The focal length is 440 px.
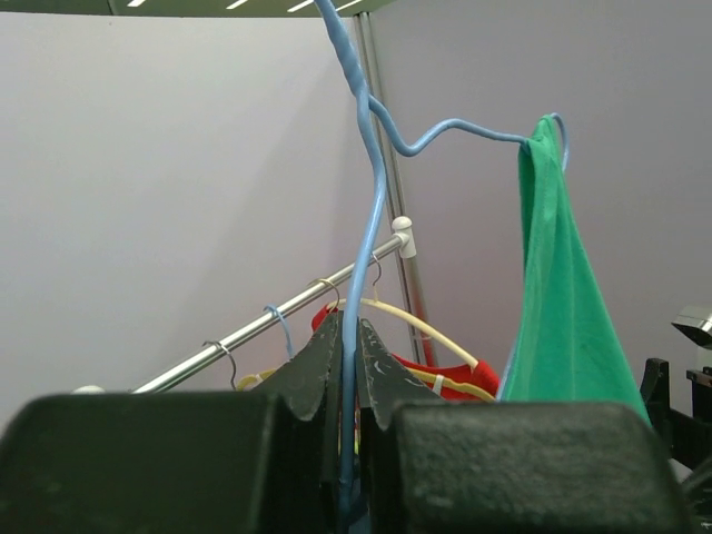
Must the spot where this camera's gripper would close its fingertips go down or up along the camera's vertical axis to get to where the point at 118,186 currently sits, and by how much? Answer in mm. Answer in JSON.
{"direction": "up", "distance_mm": 136}

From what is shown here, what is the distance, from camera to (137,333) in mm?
628

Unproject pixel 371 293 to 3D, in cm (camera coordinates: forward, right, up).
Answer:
(100.3, 3.1, -5.1)

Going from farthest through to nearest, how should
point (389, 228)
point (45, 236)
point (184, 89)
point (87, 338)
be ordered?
point (389, 228), point (184, 89), point (87, 338), point (45, 236)

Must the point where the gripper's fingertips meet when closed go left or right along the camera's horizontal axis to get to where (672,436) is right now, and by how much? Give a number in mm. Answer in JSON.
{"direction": "right", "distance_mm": 26}

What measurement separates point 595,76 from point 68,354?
86.2 centimetres

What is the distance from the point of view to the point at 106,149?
1.899ft

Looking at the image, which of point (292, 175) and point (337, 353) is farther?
point (292, 175)

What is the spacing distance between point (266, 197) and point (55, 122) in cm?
32.8

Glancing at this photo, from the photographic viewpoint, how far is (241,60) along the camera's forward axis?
716 millimetres

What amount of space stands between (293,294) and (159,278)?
0.263 metres

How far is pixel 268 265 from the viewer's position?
2.602 feet

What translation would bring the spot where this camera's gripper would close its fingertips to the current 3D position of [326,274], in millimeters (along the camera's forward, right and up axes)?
(751, -62, 13)

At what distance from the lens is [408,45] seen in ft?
2.801

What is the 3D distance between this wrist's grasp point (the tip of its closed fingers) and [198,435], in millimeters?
115

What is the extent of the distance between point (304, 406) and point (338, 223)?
85.2 centimetres

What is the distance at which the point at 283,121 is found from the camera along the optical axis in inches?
31.12

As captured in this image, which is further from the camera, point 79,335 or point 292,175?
point 292,175

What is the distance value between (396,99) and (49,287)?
0.716 metres

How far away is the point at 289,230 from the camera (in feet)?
2.695

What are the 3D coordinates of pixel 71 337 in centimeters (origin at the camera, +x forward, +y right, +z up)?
(56.6, -37.7, -8.8)

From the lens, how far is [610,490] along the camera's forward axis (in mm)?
30

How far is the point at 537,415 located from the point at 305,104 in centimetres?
86.4

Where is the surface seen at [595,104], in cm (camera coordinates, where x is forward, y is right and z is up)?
(68.2, 37.8, 26.6)

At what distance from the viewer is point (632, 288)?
76.0 cm

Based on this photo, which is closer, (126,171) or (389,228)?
(126,171)

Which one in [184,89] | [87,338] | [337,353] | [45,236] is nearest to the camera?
[337,353]
